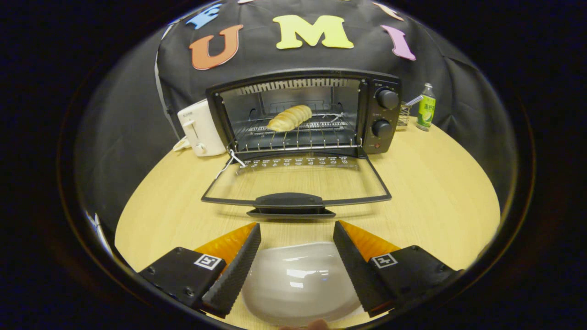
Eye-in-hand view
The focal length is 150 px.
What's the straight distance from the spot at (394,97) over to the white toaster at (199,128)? About 38.2 centimetres.
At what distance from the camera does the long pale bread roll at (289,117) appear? About 24.0 centimetres.
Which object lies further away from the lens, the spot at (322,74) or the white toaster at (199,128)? The white toaster at (199,128).
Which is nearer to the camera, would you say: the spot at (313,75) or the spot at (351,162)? The spot at (313,75).
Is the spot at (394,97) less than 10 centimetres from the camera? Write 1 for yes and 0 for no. 0
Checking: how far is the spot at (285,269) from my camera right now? About 12.1 centimetres.
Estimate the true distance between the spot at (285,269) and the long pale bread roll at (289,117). About 25.4 centimetres.
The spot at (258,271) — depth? About 11.9 centimetres.
